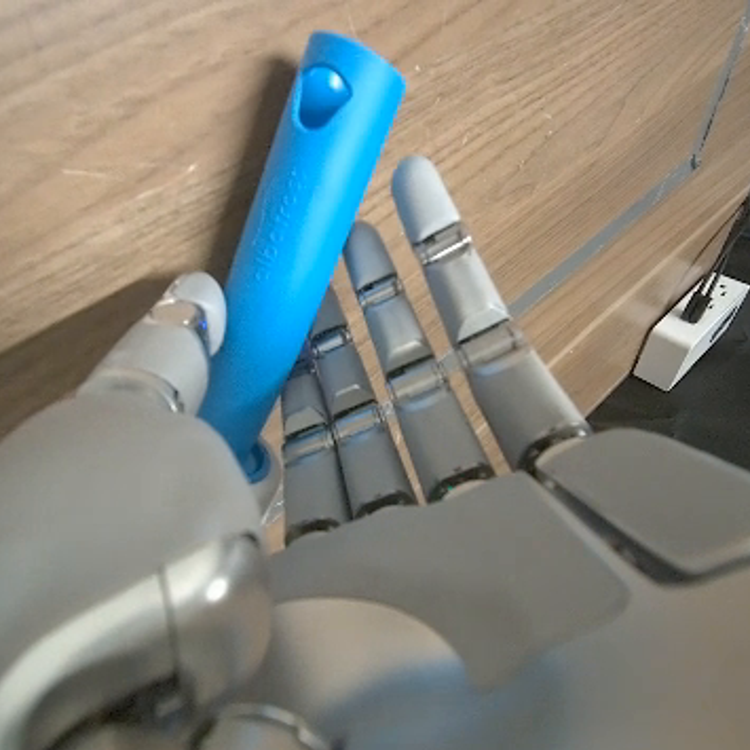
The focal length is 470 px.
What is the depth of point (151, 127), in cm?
12.6
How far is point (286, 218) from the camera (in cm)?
12.3
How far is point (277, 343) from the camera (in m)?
0.126
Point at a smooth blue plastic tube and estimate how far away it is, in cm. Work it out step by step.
Position in the image: (345, 96)
Edges: (241, 236), (332, 271)
Apparent span = √((332 - 241)² + (271 - 236)²) = 97 px
True span ≈ 2.6 cm
Depth = focal length × true span / apparent span = 470 × 2.6 / 97 = 12.6 cm
